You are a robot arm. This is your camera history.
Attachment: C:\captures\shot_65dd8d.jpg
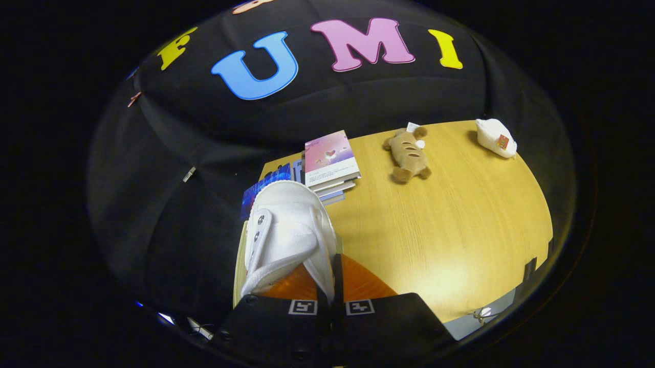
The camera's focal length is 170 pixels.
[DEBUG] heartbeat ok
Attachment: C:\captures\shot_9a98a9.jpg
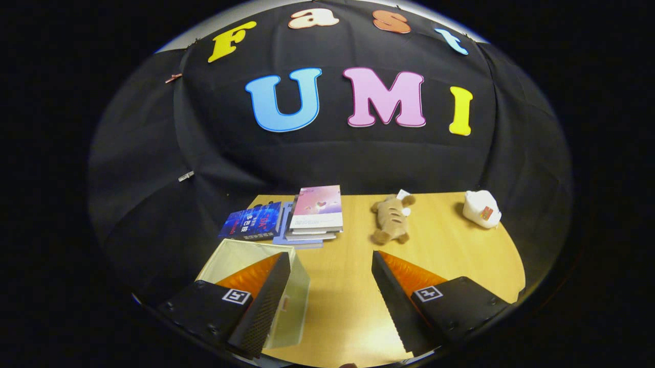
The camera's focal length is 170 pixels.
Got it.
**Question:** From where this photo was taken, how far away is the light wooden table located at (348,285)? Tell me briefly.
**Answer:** About 37.3 centimetres from the camera.

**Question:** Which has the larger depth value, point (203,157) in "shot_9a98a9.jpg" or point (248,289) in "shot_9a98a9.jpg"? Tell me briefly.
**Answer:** Point (203,157) in "shot_9a98a9.jpg", it's more distant.

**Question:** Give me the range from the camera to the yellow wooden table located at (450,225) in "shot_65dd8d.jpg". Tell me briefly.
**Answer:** Estimated at 34.5 centimetres.

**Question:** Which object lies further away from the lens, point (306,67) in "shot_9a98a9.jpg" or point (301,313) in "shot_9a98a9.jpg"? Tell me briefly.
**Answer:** Farther: point (306,67) in "shot_9a98a9.jpg"

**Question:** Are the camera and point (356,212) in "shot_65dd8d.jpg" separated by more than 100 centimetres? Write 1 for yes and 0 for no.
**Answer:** 0

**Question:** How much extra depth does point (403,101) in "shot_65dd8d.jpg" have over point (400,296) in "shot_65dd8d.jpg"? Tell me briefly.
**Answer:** I'd say 51.1 centimetres.

